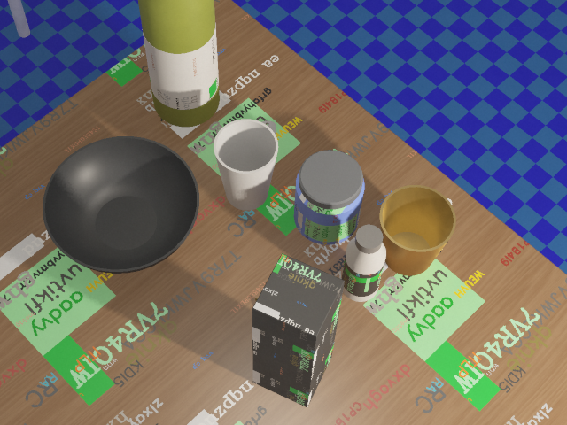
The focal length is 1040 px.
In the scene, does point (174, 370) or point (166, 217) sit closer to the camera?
point (174, 370)

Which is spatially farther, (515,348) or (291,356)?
(515,348)

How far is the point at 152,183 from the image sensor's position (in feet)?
4.276

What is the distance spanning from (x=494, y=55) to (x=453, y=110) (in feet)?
0.634

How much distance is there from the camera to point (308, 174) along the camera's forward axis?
1.209 meters

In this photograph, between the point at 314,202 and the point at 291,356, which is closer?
the point at 291,356

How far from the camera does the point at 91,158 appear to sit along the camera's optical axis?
1288 mm

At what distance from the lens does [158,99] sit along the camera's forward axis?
1.331m

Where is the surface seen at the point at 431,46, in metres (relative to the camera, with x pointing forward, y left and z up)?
(2.451, -0.349, 0.393)

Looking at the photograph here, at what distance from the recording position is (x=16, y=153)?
1335 millimetres

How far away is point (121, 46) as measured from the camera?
2431 millimetres

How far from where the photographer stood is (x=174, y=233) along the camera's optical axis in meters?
1.266

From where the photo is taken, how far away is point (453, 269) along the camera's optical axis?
1.267 metres

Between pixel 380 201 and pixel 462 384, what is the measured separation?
256mm

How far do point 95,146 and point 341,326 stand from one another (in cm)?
37.5

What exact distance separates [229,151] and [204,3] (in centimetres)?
19.1

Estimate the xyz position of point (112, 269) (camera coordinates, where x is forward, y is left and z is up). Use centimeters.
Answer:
(122.5, 20.2, -6.7)
